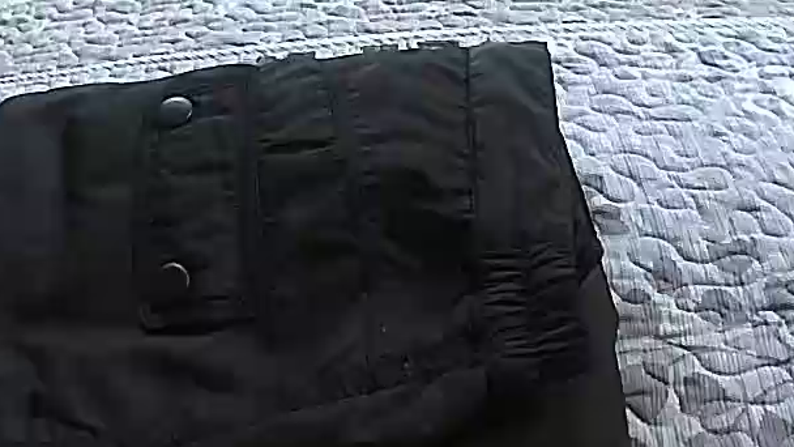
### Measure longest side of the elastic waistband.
47 millimeters.

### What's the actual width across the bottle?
Not in view.

